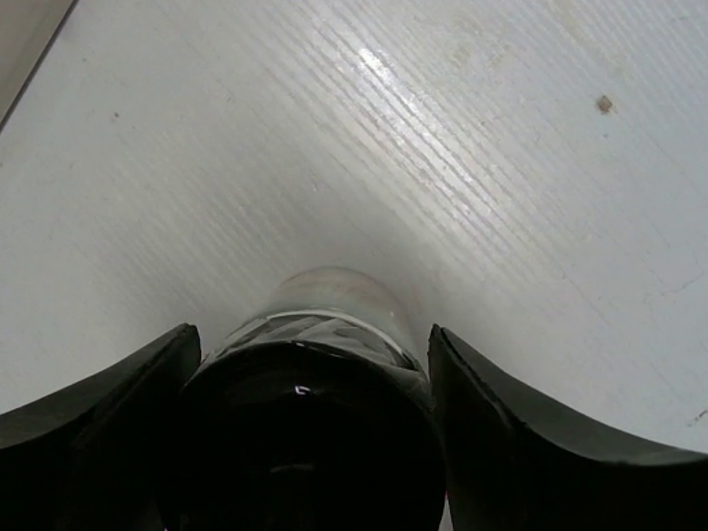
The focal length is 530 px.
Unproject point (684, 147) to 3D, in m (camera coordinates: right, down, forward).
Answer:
(0.124, -0.044, 0.201)

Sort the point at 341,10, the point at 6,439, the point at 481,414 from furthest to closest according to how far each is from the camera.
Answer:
the point at 341,10
the point at 481,414
the point at 6,439

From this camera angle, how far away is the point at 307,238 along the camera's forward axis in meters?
0.211

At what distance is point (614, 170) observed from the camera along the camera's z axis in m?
0.203

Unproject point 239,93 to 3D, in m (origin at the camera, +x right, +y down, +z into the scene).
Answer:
(-0.044, -0.067, 0.205)

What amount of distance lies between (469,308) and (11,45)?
19.9cm

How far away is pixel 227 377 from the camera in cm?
10.1

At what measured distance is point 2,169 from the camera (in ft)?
0.697

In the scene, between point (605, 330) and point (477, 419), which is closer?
point (477, 419)

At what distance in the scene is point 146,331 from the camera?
0.218 metres

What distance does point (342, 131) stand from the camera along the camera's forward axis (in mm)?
206

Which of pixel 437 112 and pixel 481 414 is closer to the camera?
pixel 481 414

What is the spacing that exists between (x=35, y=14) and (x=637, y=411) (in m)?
0.282

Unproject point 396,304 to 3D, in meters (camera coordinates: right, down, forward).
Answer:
(0.017, 0.015, 0.209)

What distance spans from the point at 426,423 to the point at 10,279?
19.9 centimetres

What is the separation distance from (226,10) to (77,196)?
0.095 m

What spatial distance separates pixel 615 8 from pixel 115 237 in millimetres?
210

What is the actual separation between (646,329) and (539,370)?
4.4 centimetres

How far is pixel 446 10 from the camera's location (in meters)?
0.199

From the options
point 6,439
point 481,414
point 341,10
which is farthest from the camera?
point 341,10

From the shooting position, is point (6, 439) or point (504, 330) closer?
point (6, 439)

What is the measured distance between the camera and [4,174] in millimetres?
213

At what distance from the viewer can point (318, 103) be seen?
0.205 m
